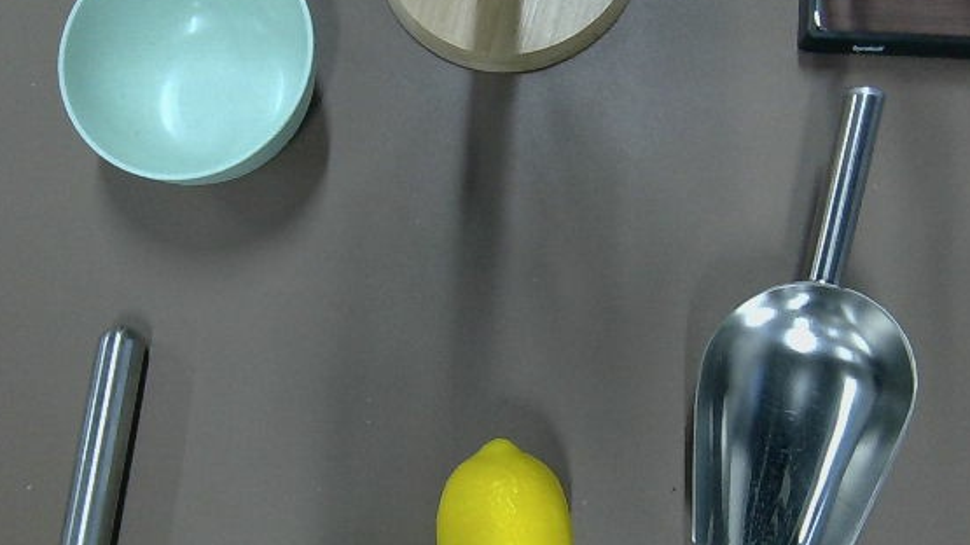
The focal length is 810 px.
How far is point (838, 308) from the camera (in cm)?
37.3
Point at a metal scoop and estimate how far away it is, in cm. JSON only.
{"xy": [806, 385], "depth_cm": 38.1}
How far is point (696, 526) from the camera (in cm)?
39.0
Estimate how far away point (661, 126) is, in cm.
43.9
